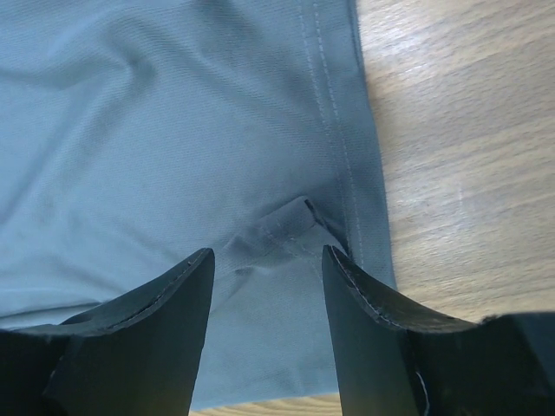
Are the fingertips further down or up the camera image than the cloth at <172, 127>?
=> In the camera image, the fingertips appear further down.
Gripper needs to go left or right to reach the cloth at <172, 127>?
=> From what I can see, left.
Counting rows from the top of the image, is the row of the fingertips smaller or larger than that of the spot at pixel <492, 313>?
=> The row number is smaller for the fingertips.
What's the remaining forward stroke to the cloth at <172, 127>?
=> It's 0.070 m.
